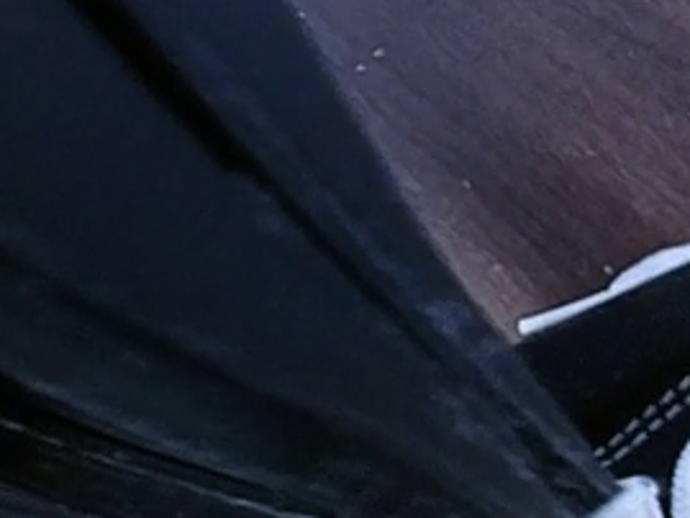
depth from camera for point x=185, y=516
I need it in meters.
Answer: 0.067 meters
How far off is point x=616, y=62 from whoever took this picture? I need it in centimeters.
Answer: 17.8 centimeters
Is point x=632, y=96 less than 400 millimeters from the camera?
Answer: Yep
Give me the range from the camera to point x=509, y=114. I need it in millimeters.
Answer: 186 millimeters
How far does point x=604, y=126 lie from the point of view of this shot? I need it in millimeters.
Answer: 175 millimeters
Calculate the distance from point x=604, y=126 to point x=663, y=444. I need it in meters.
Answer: 0.080 meters
